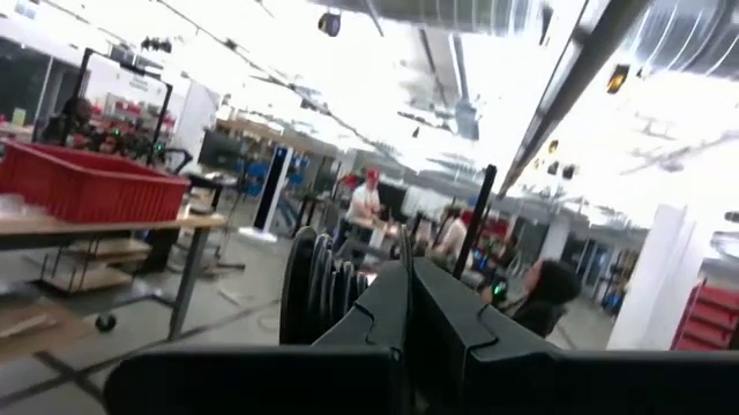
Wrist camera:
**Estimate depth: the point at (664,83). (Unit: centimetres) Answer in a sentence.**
By my estimate, the point at (664,83) is 281 centimeters from the camera.

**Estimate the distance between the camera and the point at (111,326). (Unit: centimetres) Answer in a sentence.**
From the lens, the point at (111,326) is about 247 centimeters away.

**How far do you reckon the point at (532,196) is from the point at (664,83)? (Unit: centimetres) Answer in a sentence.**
The direct distance between the point at (532,196) and the point at (664,83) works out to 239 centimeters.

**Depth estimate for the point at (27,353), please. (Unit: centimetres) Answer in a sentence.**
From where the picture was taken, the point at (27,353) is about 144 centimeters away.

